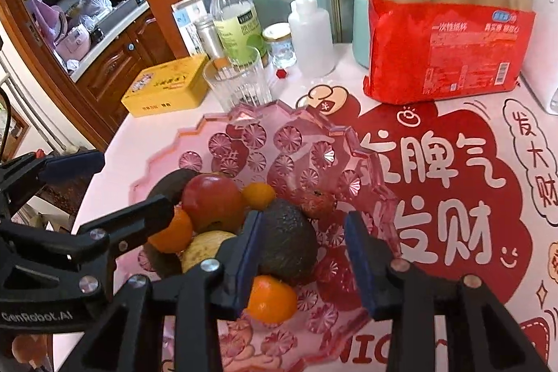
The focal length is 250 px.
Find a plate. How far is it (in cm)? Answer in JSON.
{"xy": [281, 146], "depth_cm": 27.7}
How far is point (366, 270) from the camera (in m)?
0.078
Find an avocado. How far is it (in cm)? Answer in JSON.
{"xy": [287, 257], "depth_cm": 19.1}
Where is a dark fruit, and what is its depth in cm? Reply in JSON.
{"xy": [317, 203], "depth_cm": 22.3}
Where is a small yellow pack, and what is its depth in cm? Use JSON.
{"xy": [169, 87], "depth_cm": 37.6}
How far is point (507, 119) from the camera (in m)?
0.288
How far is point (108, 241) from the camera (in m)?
0.071
